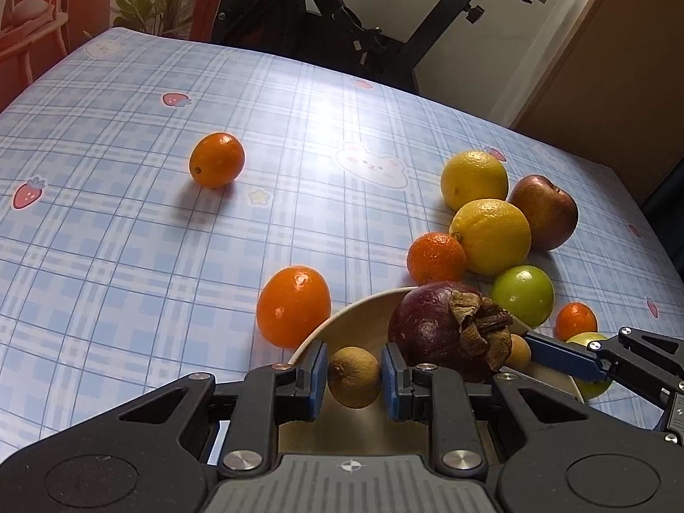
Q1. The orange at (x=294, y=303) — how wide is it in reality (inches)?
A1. 1.6 in.

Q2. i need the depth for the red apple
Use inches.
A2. 10.7 in.

